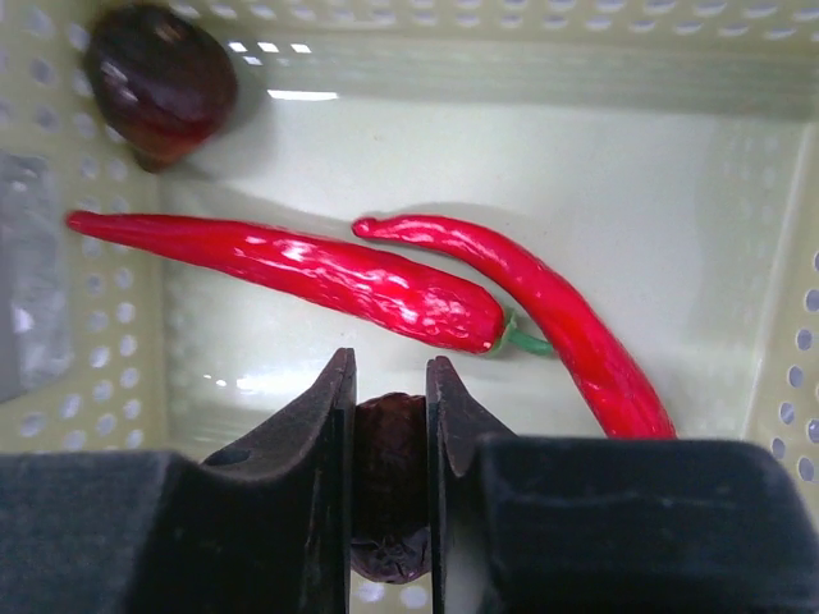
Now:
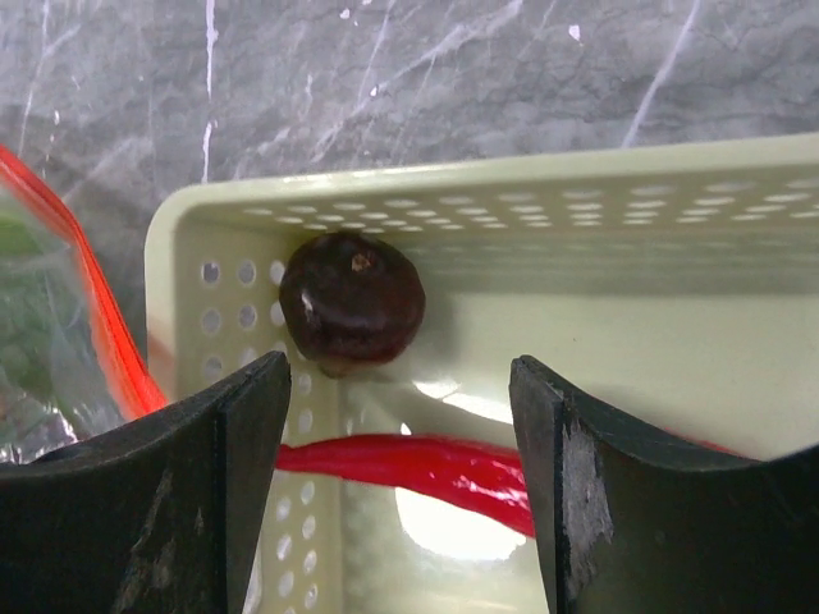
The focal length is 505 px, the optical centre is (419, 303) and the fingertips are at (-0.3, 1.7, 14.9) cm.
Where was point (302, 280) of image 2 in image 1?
[107, 45]
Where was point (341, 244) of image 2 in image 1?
[148, 14]
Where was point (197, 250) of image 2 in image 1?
out of view
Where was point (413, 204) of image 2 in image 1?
out of view
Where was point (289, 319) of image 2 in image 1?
[96, 88]
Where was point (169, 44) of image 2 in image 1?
out of view
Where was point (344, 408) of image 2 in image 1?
[164, 206]
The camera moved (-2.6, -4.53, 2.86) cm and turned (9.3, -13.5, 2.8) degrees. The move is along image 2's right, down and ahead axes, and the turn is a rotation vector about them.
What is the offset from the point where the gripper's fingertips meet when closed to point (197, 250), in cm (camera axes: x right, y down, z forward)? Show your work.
Same point in image 1: out of view, so can't triangulate
Depth by eye ≈ 14.4 cm
Right of the camera = (x − centre x) × depth / focal length = (197 − 419) × 14.4 / 505 = -6.3 cm
Down from the camera = (y − centre y) × depth / focal length = (250 − 303) × 14.4 / 505 = -1.5 cm
From the fingertips = (right, down, depth) − fingertips = (-6.3, -1.5, 14.4) − (-0.3, 1.7, 14.9) = (-6.0, -3.2, -0.5) cm
Between the fingers? no
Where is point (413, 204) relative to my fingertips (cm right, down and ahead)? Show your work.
Same point in image 1: out of view, so can't triangulate
Depth by eye ≈ 13.0 cm
Right of the camera = (x − centre x) × depth / focal length = (413 − 419) × 13.0 / 505 = -0.2 cm
Down from the camera = (y − centre y) × depth / focal length = (204 − 303) × 13.0 / 505 = -2.5 cm
From the fingertips = (right, down, depth) − fingertips = (-0.2, -2.5, 13.0) − (-0.3, 1.7, 14.9) = (0.1, -4.2, -1.9) cm
Between the fingers? no
